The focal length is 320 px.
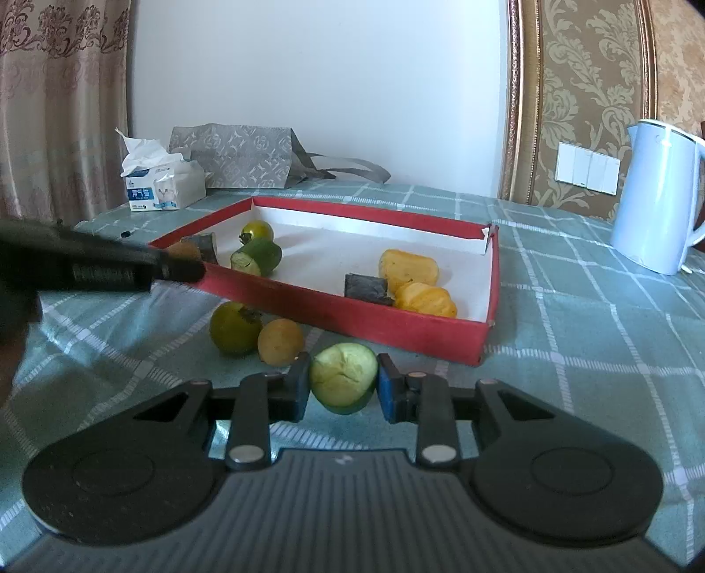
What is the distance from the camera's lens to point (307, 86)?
30.71 inches

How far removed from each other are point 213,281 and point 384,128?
67.9 cm

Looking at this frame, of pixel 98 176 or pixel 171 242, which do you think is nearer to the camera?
pixel 171 242

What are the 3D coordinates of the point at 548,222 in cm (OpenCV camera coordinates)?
(36.0, -9.9, 48.8)

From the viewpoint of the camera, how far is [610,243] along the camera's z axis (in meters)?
0.420

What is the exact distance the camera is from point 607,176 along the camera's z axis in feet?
1.829

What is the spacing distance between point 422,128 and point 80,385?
2.728ft

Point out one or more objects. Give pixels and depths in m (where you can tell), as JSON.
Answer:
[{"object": "table", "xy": [595, 309], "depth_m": 0.258}, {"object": "pale blue electric kettle", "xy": [659, 199]}, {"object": "grey patterned gift bag", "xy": [238, 154], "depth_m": 0.587}, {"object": "wall switch", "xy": [588, 168], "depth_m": 0.569}, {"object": "patterned curtain", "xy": [57, 110]}]

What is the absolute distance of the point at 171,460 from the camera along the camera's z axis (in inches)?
1.93

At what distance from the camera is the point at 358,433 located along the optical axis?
0.519 feet

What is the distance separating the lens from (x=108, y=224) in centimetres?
47.1

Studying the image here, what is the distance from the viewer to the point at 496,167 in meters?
0.697

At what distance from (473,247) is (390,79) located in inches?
23.41

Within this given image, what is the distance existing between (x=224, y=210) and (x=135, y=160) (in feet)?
0.969

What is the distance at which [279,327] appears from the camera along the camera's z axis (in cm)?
20.3

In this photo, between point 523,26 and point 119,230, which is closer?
point 119,230

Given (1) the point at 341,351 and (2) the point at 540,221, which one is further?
(2) the point at 540,221

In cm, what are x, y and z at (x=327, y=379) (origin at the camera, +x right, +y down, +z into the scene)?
(-0.6, 4.0, 12.8)
